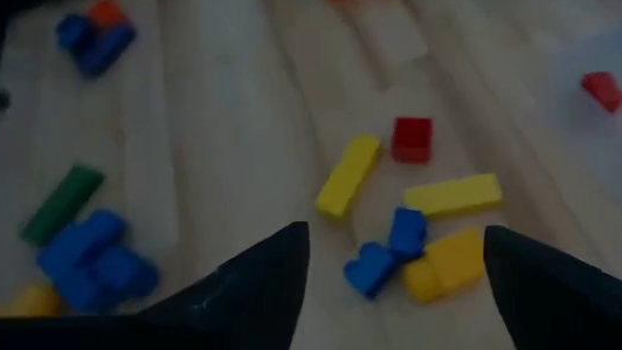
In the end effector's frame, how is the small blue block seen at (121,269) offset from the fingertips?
left: 0.189 m, down: 0.108 m and forward: 0.136 m

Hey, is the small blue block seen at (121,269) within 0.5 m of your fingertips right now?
yes

